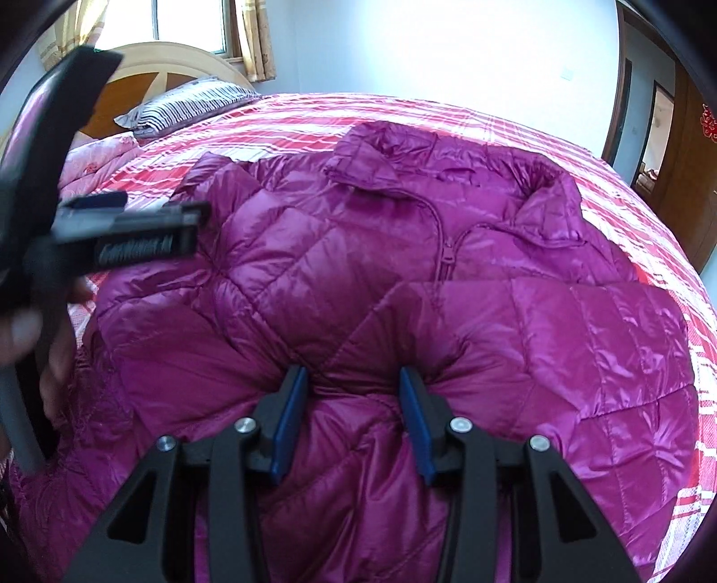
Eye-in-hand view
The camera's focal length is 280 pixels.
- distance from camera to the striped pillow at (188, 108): 70.7 cm.
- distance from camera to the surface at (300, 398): 9.6 cm.
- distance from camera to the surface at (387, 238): 16.4 cm.
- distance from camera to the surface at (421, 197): 18.6 cm.
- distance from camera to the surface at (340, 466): 8.3 cm.
